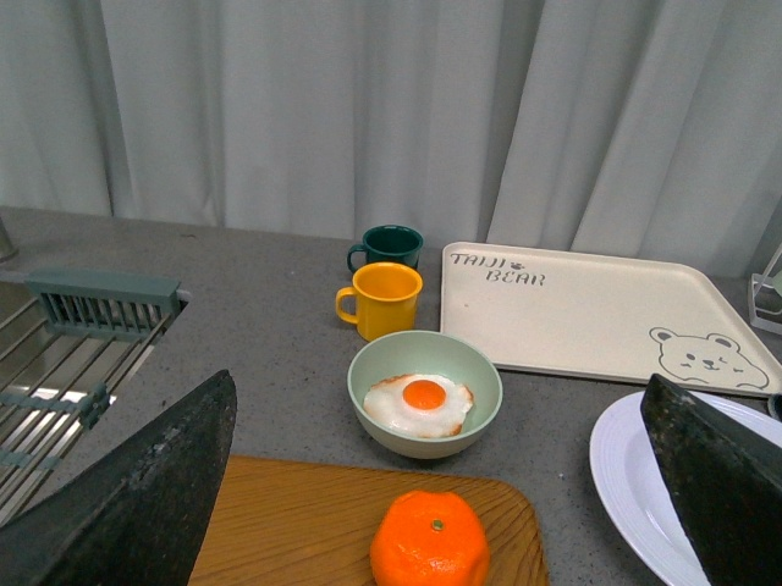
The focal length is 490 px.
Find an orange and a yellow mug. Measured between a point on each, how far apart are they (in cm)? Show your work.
Orange: at (430, 537), depth ≈ 29.5 cm
Yellow mug: at (386, 287), depth ≈ 57.1 cm
Difference across the image ≈ 16.2 cm
Depth difference = 57.1 - 29.5 = 27.6 cm
Straight-line distance = √(difference across the image² + depth difference²) = √(16.2² + 27.6²) = 32.0 cm
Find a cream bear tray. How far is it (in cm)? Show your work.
Location: (609, 318)
Edges: (442, 300), (754, 334)
Apparent span = √((754 - 442)² + (334 - 300)²) = 314 px
Actual span ≈ 38.7 cm
Distance = focal length × actual span / apparent span = 490 × 38.7 / 314 = 60.4 cm
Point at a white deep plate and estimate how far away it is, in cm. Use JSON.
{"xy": [626, 473], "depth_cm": 39.1}
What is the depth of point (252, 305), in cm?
60.6
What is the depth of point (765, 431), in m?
0.434
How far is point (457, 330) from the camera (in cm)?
58.3
